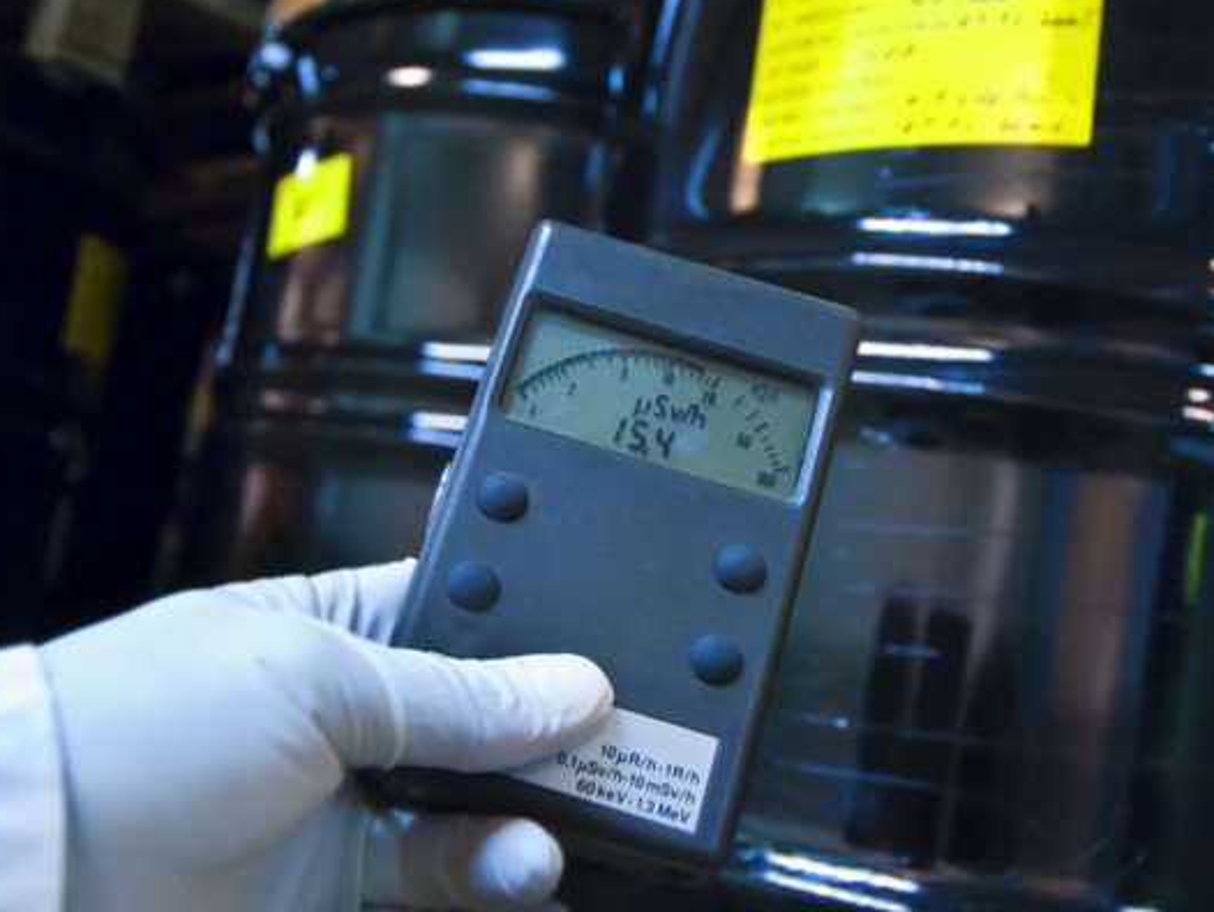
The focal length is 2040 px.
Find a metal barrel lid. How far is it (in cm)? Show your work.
Location: (451, 40)
Opposite edges: (257, 54), (617, 40)
Size in the image = √((617 − 257)² + (54 − 40)²) = 360 px
True size ≈ 52.3 cm
Distance from the camera = focal length × true size ÷ size in the image = 2040 × 52.3 ÷ 360 = 296.4 cm
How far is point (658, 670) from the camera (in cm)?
190.6
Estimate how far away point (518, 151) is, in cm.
290.6
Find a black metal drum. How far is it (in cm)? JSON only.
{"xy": [388, 255], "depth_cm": 292.1}
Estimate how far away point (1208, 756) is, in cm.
210.3
